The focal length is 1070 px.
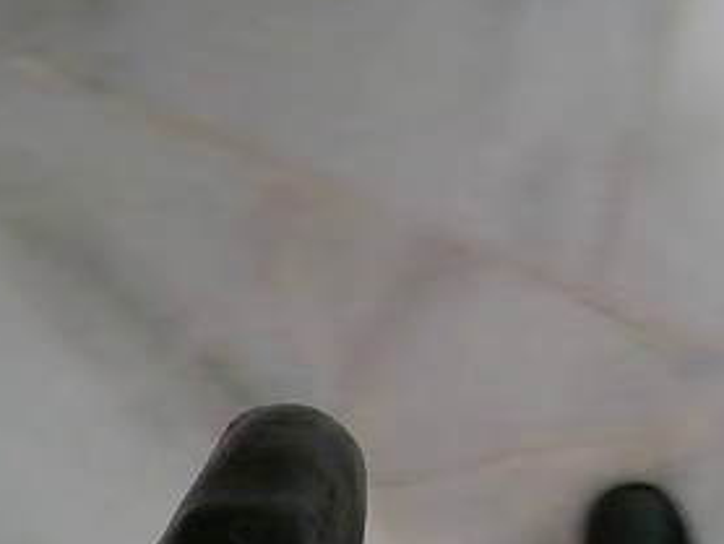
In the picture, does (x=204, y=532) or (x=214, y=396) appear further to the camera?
(x=214, y=396)

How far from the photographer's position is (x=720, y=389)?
0.625 meters

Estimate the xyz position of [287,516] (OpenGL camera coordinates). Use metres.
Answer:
(-0.005, -0.018, -0.077)

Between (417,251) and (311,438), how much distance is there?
0.572 m

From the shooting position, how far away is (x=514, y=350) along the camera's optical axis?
64.6cm

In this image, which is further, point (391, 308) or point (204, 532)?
point (391, 308)

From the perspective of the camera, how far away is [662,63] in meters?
0.659

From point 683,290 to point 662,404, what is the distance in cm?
7.2

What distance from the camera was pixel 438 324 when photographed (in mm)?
654

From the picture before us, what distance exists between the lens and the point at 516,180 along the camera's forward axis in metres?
0.661

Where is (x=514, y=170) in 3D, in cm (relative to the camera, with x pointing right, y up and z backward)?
(9.5, 6.2, -66.2)

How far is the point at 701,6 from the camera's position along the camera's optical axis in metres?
0.660

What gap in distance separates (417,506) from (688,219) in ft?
0.796

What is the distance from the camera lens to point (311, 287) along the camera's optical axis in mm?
668

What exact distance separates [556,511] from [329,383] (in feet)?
0.524

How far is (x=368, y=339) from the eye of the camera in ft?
2.161

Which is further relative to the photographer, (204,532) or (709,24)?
(709,24)
